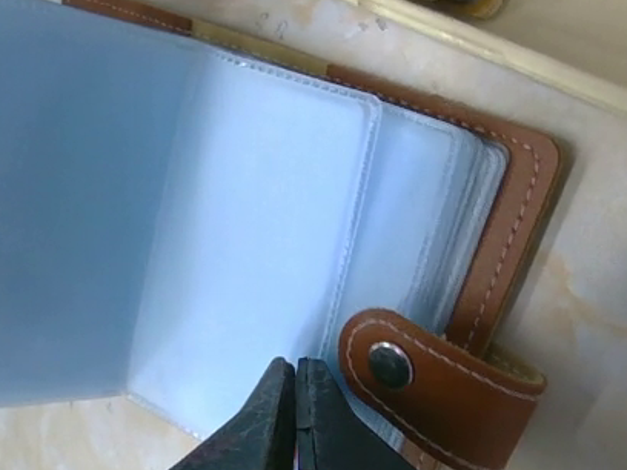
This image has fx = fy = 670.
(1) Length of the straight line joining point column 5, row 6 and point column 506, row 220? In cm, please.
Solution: Roughly 10.5 cm.
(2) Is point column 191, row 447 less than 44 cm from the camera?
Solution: Yes.
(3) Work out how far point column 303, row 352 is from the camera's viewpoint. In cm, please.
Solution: 14.8 cm.
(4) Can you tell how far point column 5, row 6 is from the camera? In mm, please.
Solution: It's 131 mm away.
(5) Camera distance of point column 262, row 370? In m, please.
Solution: Approximately 0.155 m.
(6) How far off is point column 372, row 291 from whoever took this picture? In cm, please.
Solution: It's roughly 13.8 cm from the lens.
